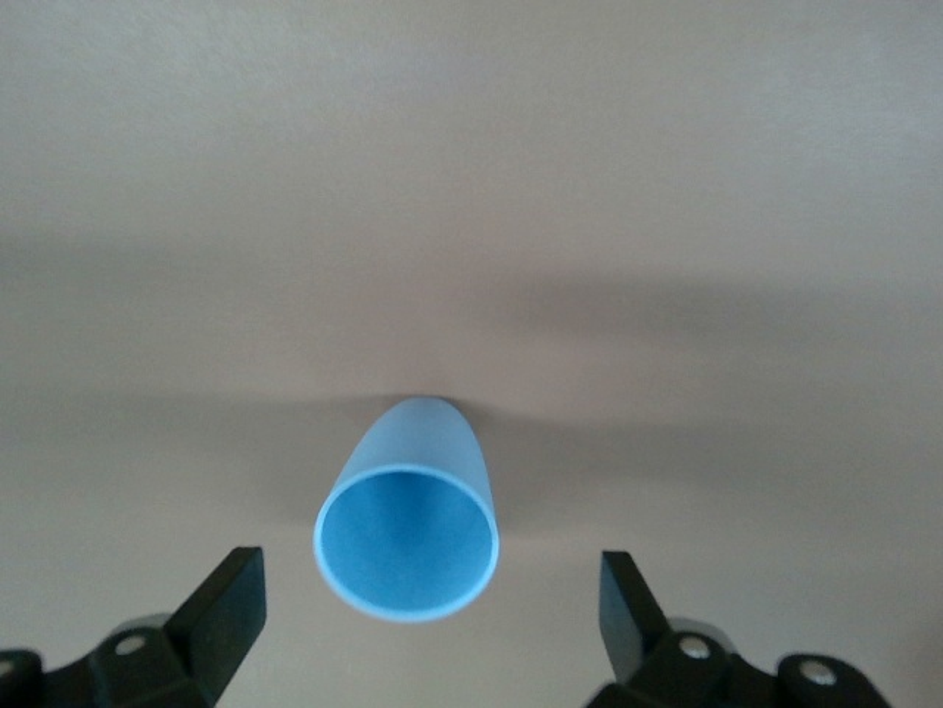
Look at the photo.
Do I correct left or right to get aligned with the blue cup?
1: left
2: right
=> 1: left
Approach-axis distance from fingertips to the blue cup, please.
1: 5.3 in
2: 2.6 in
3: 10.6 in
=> 1: 5.3 in
